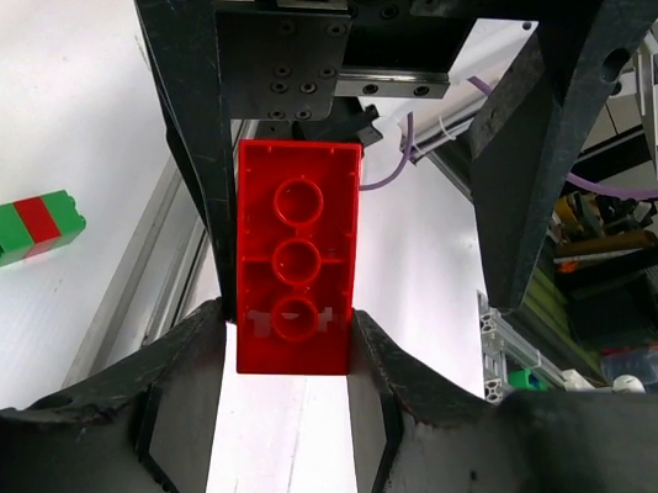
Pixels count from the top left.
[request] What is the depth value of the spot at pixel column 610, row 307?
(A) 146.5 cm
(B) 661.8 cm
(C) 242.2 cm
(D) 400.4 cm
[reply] (D)
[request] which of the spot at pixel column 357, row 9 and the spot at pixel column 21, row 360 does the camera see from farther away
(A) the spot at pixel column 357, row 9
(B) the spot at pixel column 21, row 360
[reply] (B)
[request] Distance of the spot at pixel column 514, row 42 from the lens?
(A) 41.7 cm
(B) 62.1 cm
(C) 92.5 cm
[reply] (A)
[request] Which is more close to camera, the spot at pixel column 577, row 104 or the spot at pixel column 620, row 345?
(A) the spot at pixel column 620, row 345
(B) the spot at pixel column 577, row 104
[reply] (B)
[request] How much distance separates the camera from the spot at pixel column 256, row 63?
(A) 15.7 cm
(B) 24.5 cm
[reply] (A)
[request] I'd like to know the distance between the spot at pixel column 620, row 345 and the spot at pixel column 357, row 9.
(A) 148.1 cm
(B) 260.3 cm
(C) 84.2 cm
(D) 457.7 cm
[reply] (D)
